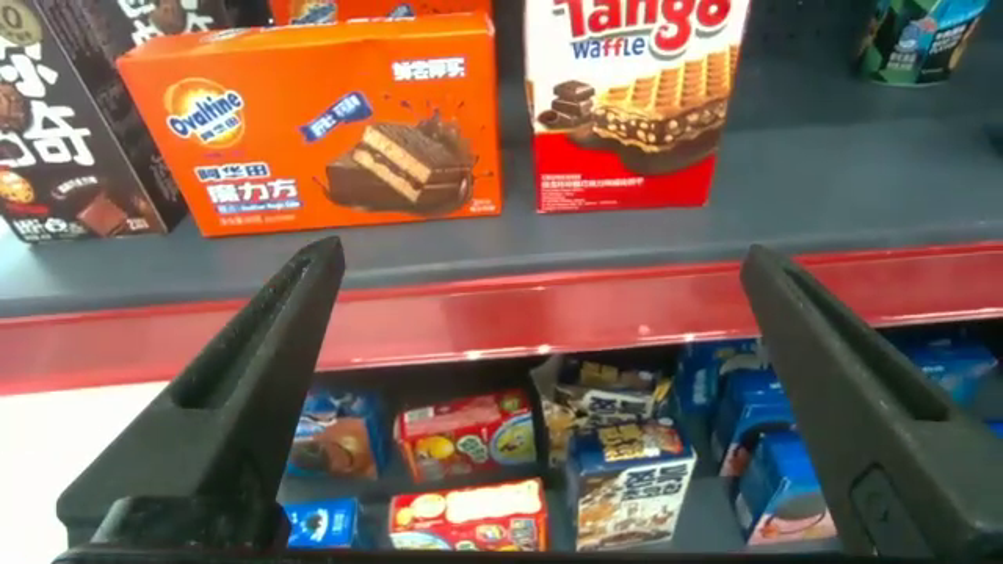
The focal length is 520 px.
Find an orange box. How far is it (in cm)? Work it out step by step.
Position in the image: (322, 124)
Endpoints: (153, 138), (495, 112)
Span in the image = sqrt((495 - 153)^2 + (138 - 112)^2) = 343 px
Real span ≈ 17.4 cm
Distance from the camera = focal length * real span / span in the image = 520 * 17.4 / 343 = 26.4 cm
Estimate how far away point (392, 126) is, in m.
0.259
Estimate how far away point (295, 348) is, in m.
0.100
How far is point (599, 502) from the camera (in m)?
0.487
